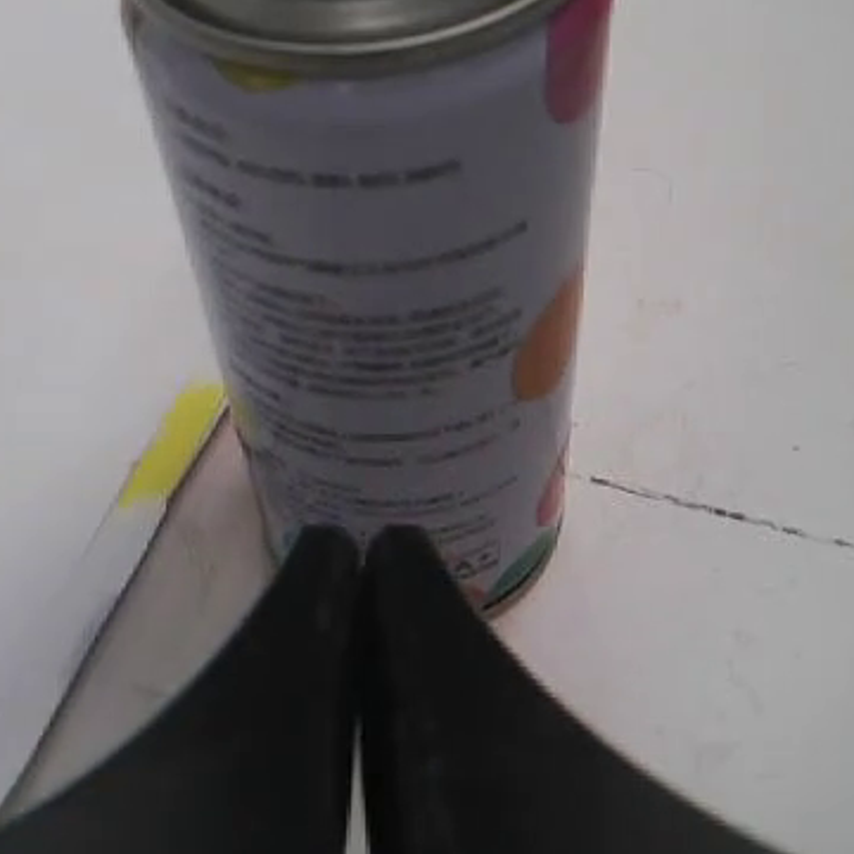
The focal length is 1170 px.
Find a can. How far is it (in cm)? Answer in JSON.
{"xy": [371, 3], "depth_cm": 12.2}
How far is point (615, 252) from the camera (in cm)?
27.8
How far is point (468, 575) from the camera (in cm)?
20.2
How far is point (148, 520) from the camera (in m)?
0.236
